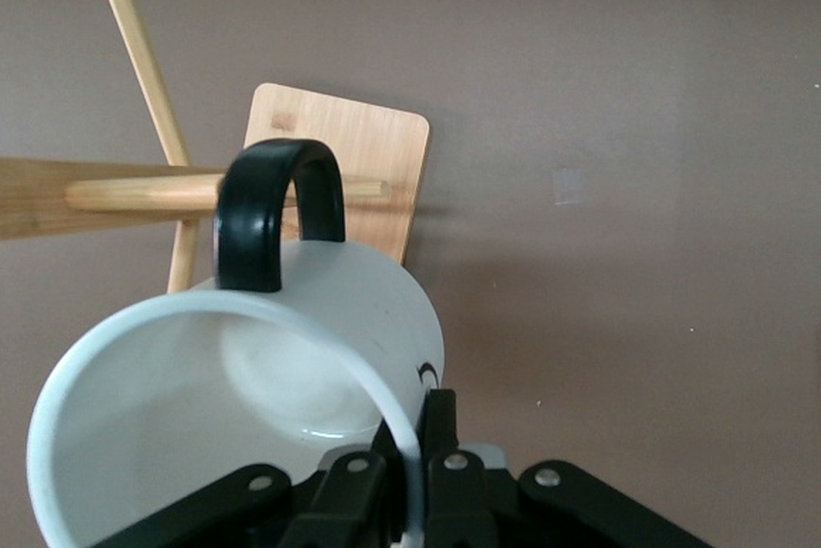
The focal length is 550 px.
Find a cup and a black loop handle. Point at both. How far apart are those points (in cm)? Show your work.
Cup: at (278, 363), depth ≈ 19.5 cm
Black loop handle: at (256, 180), depth ≈ 12.4 cm
Gap in the image plane ≈ 6.3 cm
Depth gap = 19.5 − 12.4 = 7.1 cm
Distance = √(gap in the image plane² + depth gap²) = √(6.3² + 7.1²) = 9.5 cm
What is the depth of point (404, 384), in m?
0.129
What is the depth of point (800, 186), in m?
0.447
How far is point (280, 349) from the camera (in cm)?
19.4
